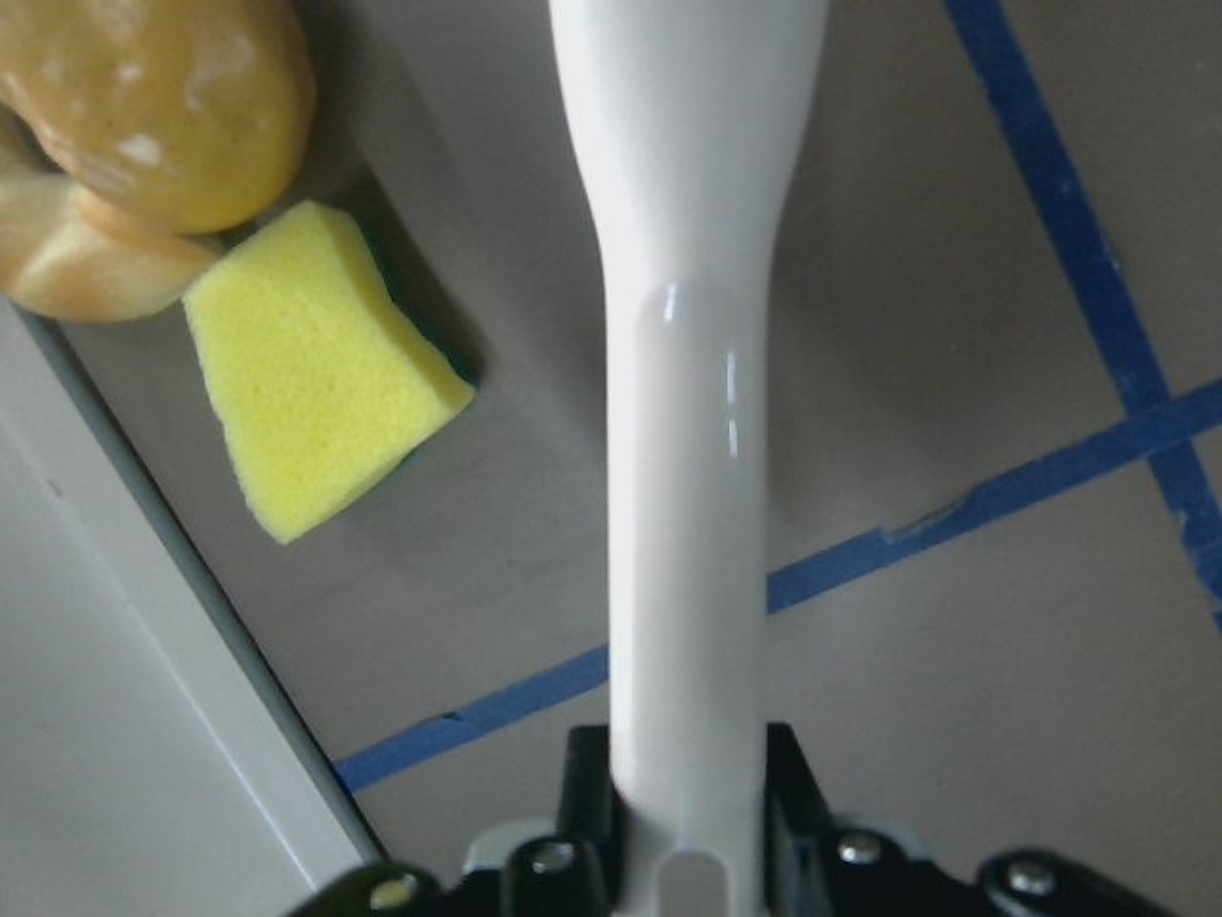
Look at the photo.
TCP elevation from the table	65 mm
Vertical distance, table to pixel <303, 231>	16 mm
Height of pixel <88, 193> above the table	19 mm
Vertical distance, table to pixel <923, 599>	0 mm
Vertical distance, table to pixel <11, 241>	18 mm
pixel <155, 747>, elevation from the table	0 mm
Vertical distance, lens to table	205 mm
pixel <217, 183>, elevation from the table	19 mm
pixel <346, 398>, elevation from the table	18 mm
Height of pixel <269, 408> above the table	18 mm
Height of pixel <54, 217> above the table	18 mm
